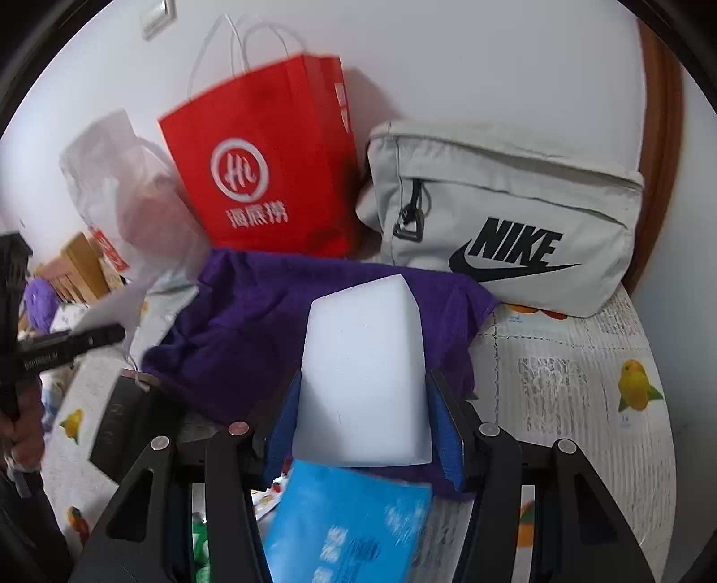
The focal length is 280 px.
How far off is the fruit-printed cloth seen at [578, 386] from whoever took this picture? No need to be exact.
~199mm.
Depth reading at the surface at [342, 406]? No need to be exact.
~99mm.
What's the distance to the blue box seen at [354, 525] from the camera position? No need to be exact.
~116mm.
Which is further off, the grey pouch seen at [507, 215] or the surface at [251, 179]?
The surface at [251, 179].
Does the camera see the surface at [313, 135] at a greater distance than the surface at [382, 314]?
Yes.
